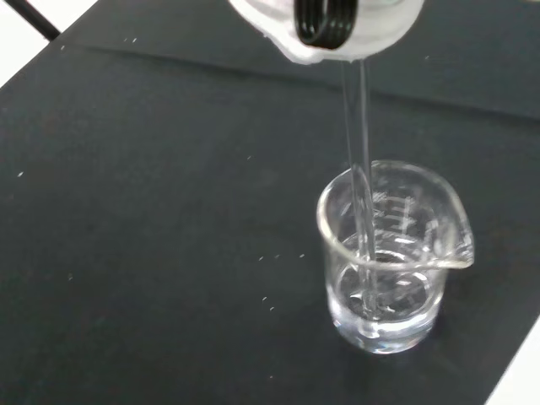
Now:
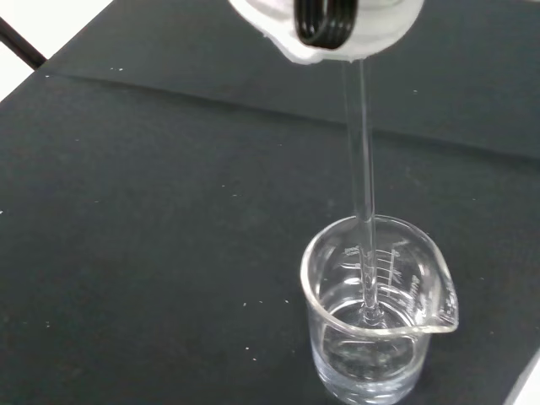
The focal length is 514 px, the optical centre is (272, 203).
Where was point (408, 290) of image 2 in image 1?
[423, 238]
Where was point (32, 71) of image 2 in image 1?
[47, 43]
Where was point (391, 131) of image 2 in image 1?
[403, 95]
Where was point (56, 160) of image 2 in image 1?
[72, 126]
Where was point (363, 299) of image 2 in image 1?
[377, 249]
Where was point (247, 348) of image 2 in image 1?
[264, 299]
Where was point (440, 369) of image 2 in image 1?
[452, 316]
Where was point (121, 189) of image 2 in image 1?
[137, 153]
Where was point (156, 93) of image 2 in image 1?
[169, 61]
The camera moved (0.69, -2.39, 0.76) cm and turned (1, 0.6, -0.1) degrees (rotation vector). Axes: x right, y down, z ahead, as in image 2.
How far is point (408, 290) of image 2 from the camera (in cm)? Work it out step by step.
Same point in image 1: (423, 238)
Lens distortion: small
Corrected for the turn = (423, 238) rotated by (-1, -0.6, 0.1) degrees = (417, 247)
Disparity in y = 247 - 290 = -43 px
Pixels from centre = 247 - 203 = 44 px
Depth = (focal length · move down - pixels from centre · move ahead) / disparity = (514 · (-2.39) - 44 · 0.76) / (-43) = (-1228.46 - 33.44) / (-43) = -1261.9 / (-43) = 29.3 cm
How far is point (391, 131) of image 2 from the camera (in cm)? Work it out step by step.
Same point in image 1: (403, 95)
Lens distortion: small
Corrected for the turn = (403, 95) rotated by (-1, -0.6, 0.1) degrees = (397, 105)
Disparity in y = 105 - 131 = -26 px
Pixels from centre = 105 - 203 = -98 px
Depth = (focal length · move down - pixels from centre · move ahead) / disparity = (514 · (-2.39) - (-98) · 0.76) / (-26) = (-1228.46 - (-74.48)) / (-26) = -1153.98 / (-26) = 44.4 cm
